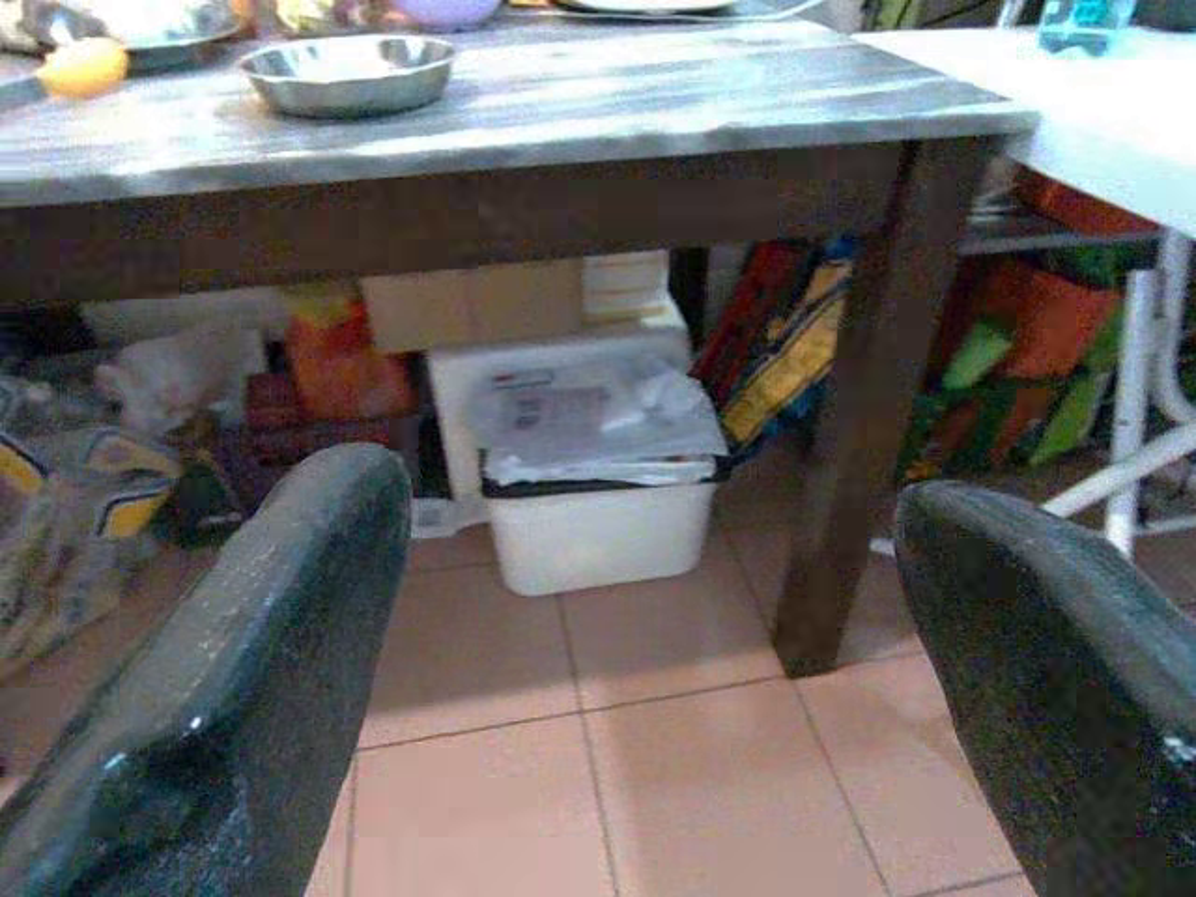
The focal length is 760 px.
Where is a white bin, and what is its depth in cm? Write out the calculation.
Location: (625, 533)
Edge pixels: (496, 539), (703, 539)
Span in the image = 703 − 496 = 207 px
Real span ≈ 28.9 cm
Distance = focal length × real span / span in the image = 760 × 28.9 / 207 = 106.1 cm
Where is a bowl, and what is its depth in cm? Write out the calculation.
Location: (350, 83)
Edge pixels: (247, 76), (449, 76)
Span in the image = 449 − 247 = 202 px
Real span ≈ 13.2 cm
Distance = focal length × real span / span in the image = 760 × 13.2 / 202 = 49.7 cm
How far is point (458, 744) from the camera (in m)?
0.917
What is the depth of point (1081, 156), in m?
0.513
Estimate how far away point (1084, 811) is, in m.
0.066
